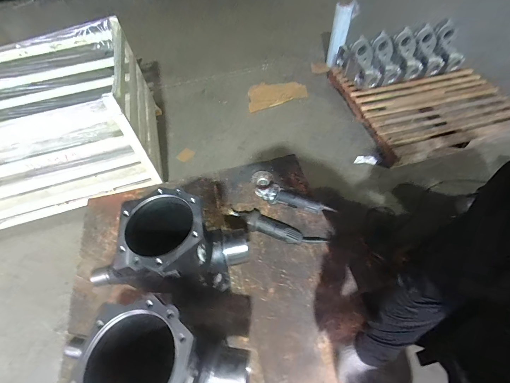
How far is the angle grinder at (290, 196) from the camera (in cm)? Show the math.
Edge pixels: (259, 171), (332, 211)
Real span ~ 32.6 cm
Span in the image = sqrt((332 - 259)**2 + (211 - 171)**2) = 83 px
Focal length ~ 250 px
Distance from the camera = focal length * real span / span in the image = 250 * 32.6 / 83 = 98.2 cm
